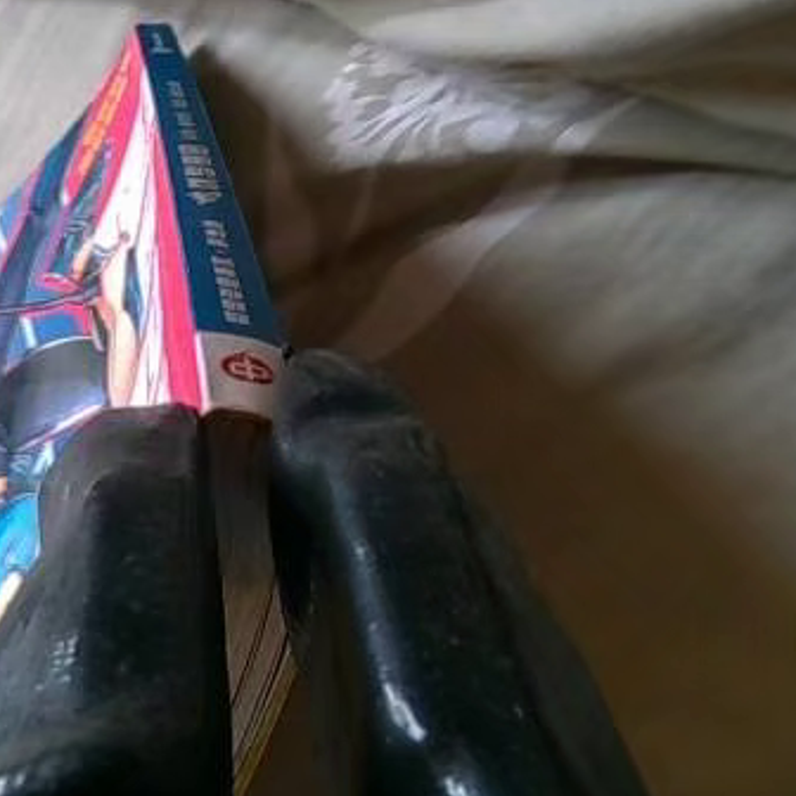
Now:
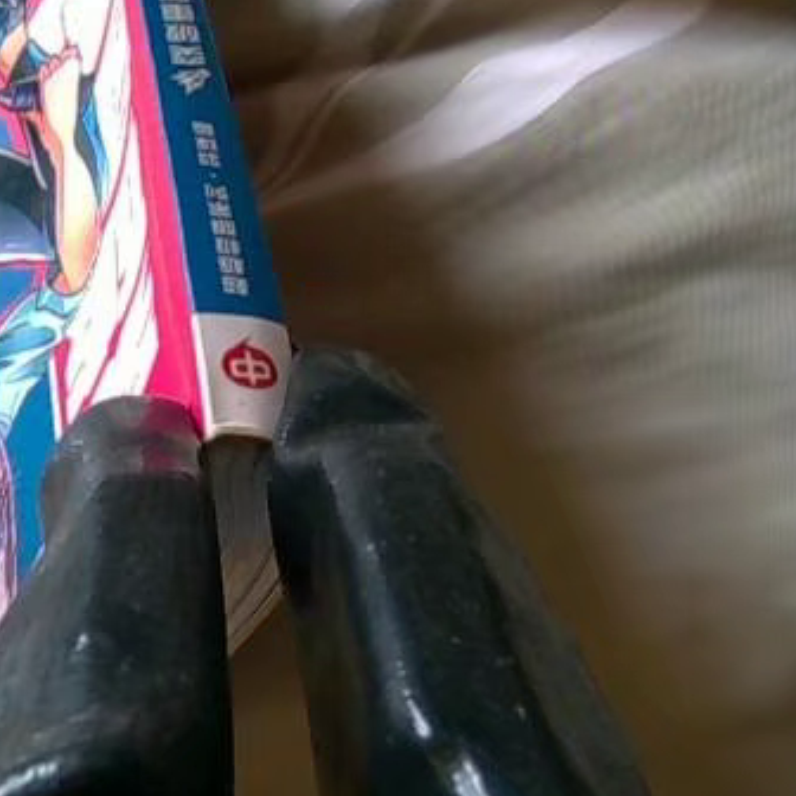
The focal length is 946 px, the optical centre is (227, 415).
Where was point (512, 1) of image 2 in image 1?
[412, 209]
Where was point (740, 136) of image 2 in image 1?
[620, 272]
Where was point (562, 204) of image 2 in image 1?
[494, 360]
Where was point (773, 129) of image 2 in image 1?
[644, 260]
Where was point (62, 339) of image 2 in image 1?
hidden
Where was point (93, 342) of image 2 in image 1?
hidden
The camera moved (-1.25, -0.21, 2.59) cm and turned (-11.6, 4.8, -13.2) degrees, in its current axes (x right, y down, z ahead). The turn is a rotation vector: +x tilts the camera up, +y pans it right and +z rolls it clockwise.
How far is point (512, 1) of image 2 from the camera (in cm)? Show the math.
Match in image 1: (412, 209)
Lens distortion: small
With the camera's turn undone = (412, 209) rotated by (11.6, -4.8, 13.2) degrees = (407, 45)
Parallax in x = 407 - 512 = -105 px
Pixels from centre = 407 - 227 = 180 px
Depth = (focal length * move right - pixels from centre * move ahead) / parallax = (946 * (-1.25) - 180 * 2.59) / (-105) = (-1182.5 - 466.2) / (-105) = -1648.7 / (-105) = 15.7 cm
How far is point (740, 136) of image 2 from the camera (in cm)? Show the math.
Match in image 1: (620, 272)
Lens distortion: small
With the camera's turn undone = (620, 272) rotated by (11.6, -4.8, 13.2) degrees = (589, 165)
Parallax in x = 589 - 740 = -151 px
Pixels from centre = 589 - 227 = 362 px
Depth = (focal length * move right - pixels from centre * move ahead) / parallax = (946 * (-1.25) - 362 * 2.59) / (-151) = (-1182.5 - 937.58) / (-151) = -2120.08 / (-151) = 14.0 cm
